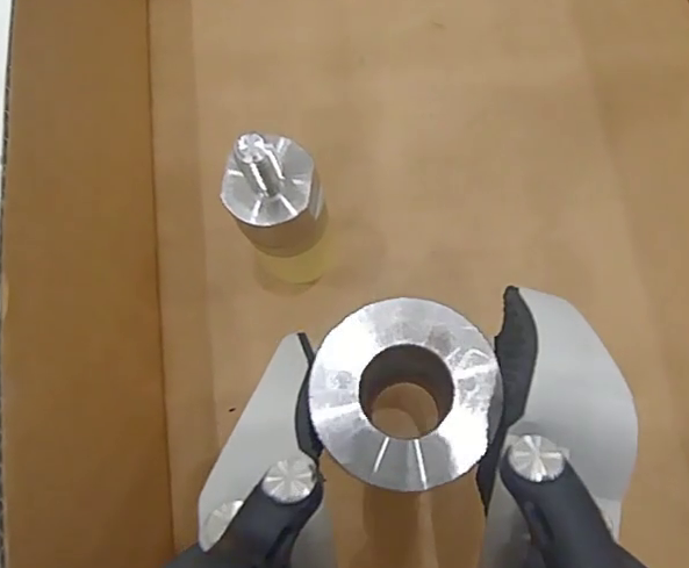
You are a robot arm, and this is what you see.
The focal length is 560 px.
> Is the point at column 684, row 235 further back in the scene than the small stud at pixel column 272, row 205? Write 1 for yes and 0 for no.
1
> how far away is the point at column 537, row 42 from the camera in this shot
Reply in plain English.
The distance between the camera and the point at column 537, row 42 comes out to 20.2 centimetres.
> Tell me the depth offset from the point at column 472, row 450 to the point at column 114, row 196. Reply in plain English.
Along the depth axis, the point at column 114, row 196 lies beyond the point at column 472, row 450 by 7.2 centimetres.
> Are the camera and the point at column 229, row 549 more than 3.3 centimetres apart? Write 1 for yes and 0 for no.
1
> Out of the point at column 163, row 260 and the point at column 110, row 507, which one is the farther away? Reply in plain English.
In terms of distance to the camera, between the point at column 163, row 260 and the point at column 110, row 507 the larger belongs to the point at column 163, row 260.
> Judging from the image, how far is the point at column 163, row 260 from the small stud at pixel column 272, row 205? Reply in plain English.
The point at column 163, row 260 and the small stud at pixel column 272, row 205 are 6.6 centimetres apart.
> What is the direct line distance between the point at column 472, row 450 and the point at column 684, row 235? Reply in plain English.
As the crow flies, the point at column 472, row 450 to the point at column 684, row 235 is 12.3 centimetres.
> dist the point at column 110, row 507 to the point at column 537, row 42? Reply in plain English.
From the point at column 110, row 507 to the point at column 537, row 42 it is 20.0 centimetres.
